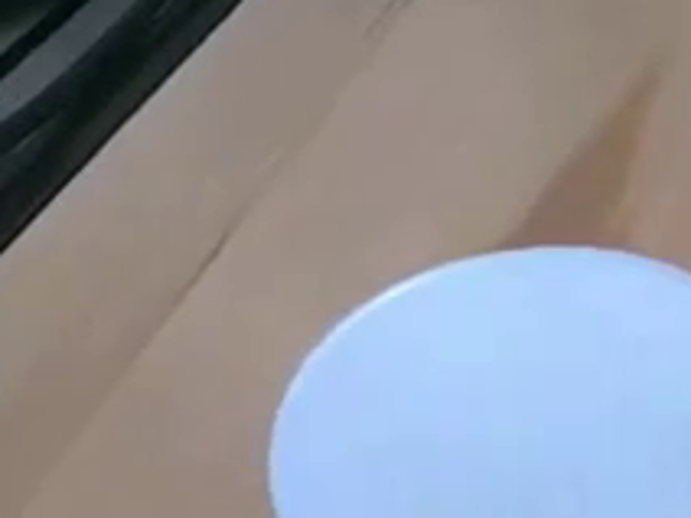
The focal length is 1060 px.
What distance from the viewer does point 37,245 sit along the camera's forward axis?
24.1 centimetres

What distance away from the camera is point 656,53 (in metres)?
0.24

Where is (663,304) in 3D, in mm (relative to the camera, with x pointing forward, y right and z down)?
(87, 27, 4)

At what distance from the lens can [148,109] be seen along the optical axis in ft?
0.91

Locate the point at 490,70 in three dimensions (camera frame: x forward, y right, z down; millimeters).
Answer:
(253, 35, -44)

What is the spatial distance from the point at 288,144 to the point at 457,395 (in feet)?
0.56

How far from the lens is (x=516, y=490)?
3.01 inches

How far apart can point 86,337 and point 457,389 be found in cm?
14.3

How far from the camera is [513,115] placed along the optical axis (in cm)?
23.7

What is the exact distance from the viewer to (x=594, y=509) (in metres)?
0.07

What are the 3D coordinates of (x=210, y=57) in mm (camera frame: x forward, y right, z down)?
(291, -34, -52)

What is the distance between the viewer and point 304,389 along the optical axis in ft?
0.28

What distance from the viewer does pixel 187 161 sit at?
254 millimetres

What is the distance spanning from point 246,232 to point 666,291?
0.15m

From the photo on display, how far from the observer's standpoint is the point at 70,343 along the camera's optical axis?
0.700ft

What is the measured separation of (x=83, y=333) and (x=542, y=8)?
140mm

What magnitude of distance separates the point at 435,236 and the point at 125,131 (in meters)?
0.10

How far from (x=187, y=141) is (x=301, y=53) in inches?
1.63
